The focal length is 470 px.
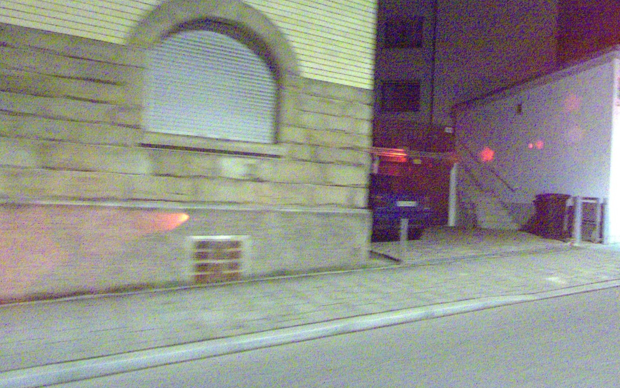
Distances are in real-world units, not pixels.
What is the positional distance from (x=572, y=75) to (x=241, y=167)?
9184 millimetres

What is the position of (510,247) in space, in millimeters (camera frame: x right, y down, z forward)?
(3868, 985, 8695)

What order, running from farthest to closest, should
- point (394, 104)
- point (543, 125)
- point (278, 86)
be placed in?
point (394, 104)
point (543, 125)
point (278, 86)

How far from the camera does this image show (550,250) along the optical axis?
845 cm

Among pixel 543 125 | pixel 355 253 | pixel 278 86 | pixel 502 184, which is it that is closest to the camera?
pixel 278 86

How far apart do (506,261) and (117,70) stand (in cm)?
621

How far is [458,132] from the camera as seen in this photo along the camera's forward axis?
56.4 ft

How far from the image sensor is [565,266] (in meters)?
7.17

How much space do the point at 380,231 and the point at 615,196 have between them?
17.9ft

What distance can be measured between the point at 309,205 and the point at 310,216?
0.50 feet

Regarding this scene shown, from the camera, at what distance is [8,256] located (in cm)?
531

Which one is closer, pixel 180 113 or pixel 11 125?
pixel 11 125

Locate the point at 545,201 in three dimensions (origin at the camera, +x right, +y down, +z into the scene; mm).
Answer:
(5761, 190, 10944)

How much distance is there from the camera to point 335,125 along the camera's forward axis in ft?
22.7

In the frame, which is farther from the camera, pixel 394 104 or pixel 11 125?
pixel 394 104

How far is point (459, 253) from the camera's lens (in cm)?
793

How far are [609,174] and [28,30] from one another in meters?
10.9

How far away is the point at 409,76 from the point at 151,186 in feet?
52.1

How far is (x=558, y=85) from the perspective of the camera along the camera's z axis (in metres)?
11.6

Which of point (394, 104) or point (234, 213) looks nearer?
point (234, 213)

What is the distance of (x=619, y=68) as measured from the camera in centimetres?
999

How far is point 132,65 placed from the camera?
18.9ft

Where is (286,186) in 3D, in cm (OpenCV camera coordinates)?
(-32, -11, 662)
